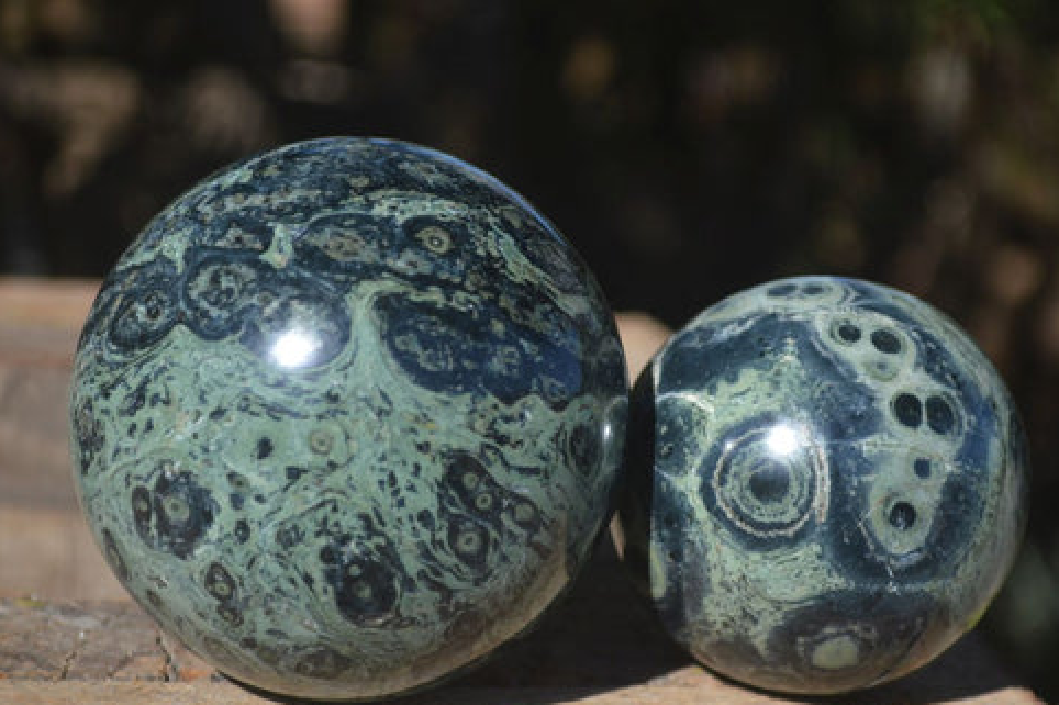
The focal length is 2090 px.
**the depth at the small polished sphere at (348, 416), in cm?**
The camera is 25.4 centimetres from the small polished sphere at (348, 416).

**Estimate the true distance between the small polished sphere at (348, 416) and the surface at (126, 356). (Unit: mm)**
About 30 millimetres, straight-line.

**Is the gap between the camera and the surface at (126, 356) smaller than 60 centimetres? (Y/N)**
Y

